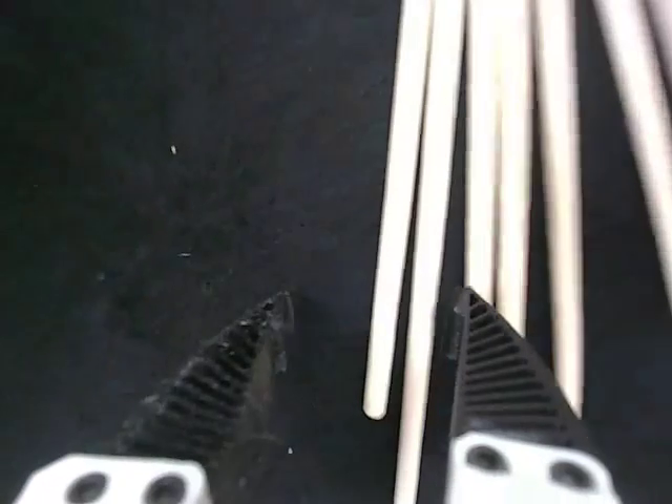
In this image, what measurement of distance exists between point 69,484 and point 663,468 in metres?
0.178

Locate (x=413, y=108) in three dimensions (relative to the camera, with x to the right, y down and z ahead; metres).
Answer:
(0.021, -0.034, 0.120)

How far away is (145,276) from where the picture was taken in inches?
4.90

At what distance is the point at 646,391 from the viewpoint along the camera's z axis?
0.149 meters

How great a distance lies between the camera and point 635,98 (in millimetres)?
124

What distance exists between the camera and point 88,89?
112 millimetres

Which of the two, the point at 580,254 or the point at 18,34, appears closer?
the point at 18,34

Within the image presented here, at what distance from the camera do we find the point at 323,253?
0.418 ft

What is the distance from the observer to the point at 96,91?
112mm

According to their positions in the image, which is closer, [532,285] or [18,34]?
[18,34]

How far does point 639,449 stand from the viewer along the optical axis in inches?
6.10

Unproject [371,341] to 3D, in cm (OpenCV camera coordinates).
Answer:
(1.2, 2.7, 13.5)

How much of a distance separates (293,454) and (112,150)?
0.098 metres

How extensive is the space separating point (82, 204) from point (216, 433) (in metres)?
0.069

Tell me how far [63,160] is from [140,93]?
0.98 inches

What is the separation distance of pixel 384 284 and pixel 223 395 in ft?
0.182

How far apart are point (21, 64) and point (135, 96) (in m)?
0.026

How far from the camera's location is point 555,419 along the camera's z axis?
0.270 feet

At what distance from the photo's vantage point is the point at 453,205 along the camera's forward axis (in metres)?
0.127

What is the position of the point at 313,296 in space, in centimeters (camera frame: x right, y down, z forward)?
(-0.5, 1.4, 13.0)
